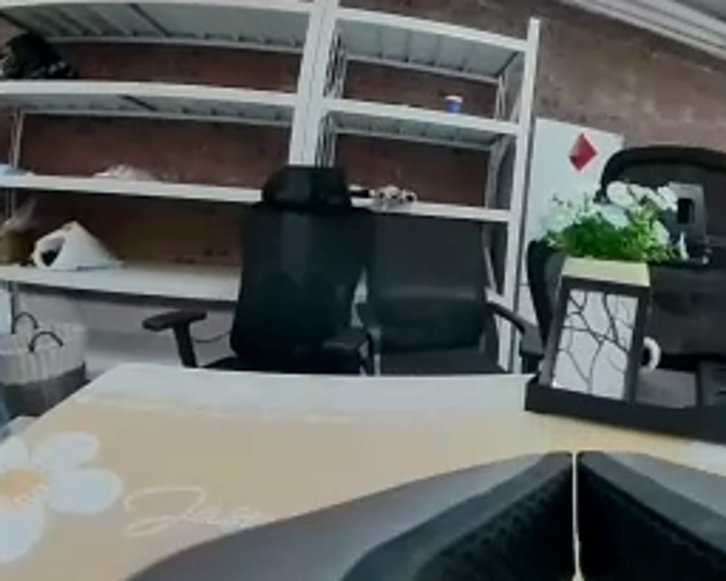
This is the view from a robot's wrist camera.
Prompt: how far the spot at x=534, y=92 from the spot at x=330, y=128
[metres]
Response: 1.23 metres

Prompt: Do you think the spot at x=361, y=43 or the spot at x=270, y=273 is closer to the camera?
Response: The spot at x=270, y=273

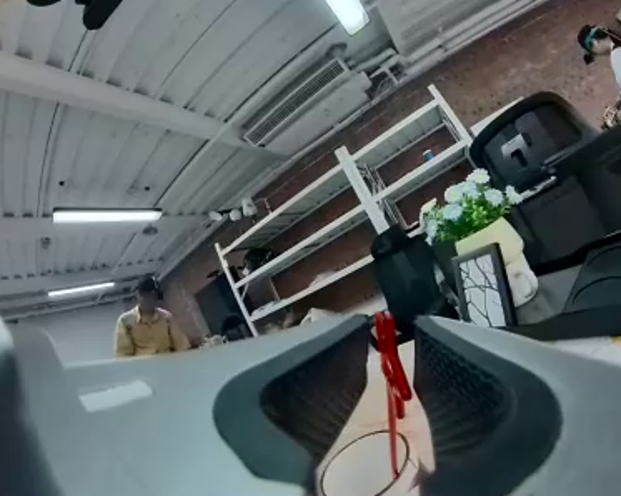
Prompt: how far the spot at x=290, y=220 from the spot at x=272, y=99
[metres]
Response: 1.35 metres

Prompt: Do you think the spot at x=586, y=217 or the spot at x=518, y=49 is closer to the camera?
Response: The spot at x=586, y=217

